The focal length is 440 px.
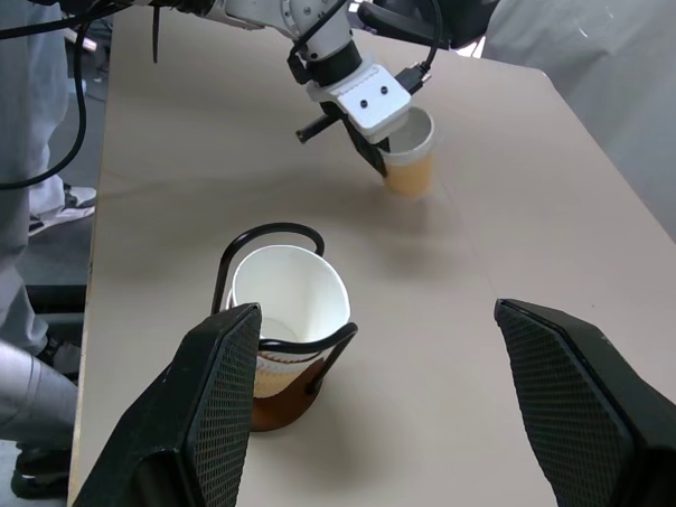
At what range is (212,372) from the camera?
0.07 meters

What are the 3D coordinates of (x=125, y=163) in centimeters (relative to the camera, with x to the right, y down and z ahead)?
(-19.7, -8.3, 40.6)

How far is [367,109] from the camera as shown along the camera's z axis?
1.172 ft

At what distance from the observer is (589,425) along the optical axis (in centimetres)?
6.9

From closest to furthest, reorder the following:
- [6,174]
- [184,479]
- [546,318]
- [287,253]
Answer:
[184,479], [546,318], [287,253], [6,174]

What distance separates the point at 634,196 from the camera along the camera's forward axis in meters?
0.70

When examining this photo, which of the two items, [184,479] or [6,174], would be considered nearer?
[184,479]

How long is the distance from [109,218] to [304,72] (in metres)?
0.20

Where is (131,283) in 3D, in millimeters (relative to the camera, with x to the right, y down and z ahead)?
(-162, 24, 343)

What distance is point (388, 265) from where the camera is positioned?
0.43 metres

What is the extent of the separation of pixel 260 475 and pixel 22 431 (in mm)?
371

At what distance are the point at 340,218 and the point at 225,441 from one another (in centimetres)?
38.0

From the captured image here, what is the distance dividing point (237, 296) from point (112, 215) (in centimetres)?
18.2

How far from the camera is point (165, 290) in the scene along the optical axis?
13.75 inches

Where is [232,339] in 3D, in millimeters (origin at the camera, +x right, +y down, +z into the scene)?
(-20, 16, 82)

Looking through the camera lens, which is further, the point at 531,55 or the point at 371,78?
the point at 531,55

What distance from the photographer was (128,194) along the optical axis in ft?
1.27

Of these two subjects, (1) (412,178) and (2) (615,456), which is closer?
(2) (615,456)

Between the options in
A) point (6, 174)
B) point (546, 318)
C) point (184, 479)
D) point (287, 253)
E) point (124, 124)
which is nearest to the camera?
point (184, 479)

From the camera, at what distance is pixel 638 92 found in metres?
0.88

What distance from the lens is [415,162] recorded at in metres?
0.44

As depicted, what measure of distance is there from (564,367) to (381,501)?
0.28 metres

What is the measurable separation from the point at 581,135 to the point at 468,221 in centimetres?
41.2
